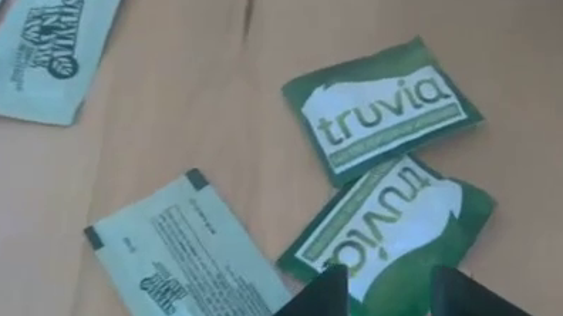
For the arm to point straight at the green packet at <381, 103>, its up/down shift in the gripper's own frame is 4 centimetres up.
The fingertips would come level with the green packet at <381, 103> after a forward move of 5 centimetres.
